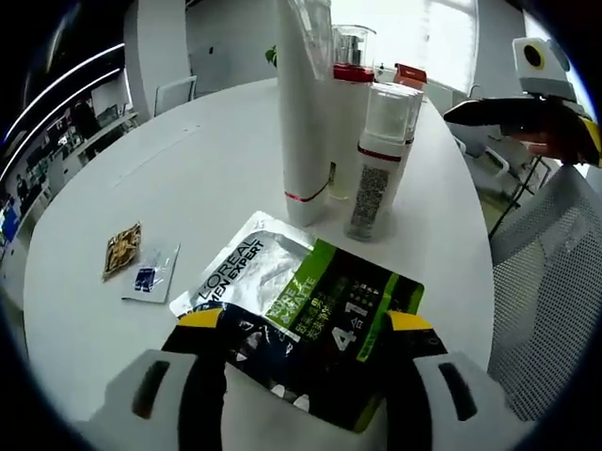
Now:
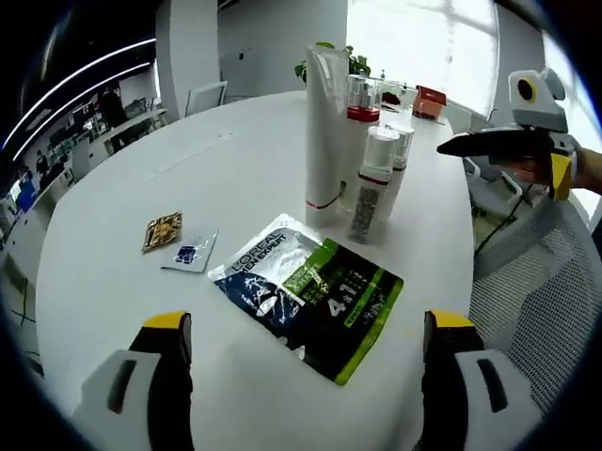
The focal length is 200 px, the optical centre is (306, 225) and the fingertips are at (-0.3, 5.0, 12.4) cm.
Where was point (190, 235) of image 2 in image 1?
[150, 253]
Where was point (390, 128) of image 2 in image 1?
[395, 86]
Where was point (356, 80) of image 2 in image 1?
[341, 33]
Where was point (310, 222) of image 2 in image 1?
[295, 219]
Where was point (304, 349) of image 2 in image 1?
[308, 398]
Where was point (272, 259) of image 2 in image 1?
[247, 278]
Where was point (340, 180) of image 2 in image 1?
[330, 161]
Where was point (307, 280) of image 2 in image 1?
[299, 304]
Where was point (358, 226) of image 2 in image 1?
[360, 220]
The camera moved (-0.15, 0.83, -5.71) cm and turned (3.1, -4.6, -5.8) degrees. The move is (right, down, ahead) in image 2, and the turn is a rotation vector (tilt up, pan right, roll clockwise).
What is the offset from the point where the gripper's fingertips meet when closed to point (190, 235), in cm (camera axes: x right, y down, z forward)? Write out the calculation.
Match in image 1: (150, 253)
Lens distortion: too large to triangulate
Depth: about 22.1 cm
Right of the camera: about -14.5 cm
Down from the camera: about 1.3 cm
Offset = (right, down, depth) - fingertips = (-14.5, 1.3, 22.1) - (-0.3, 5.0, 12.4) = (-14.2, -3.7, 9.7) cm
Between the fingers? no
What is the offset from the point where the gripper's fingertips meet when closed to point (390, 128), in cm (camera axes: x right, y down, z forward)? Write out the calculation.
Match in image 1: (395, 86)
Lens distortion: too large to triangulate
Depth: about 16.2 cm
Right of the camera: about 8.1 cm
Down from the camera: about -9.3 cm
Offset = (right, down, depth) - fingertips = (8.1, -9.3, 16.2) - (-0.3, 5.0, 12.4) = (8.4, -14.3, 3.8) cm
Between the fingers? no
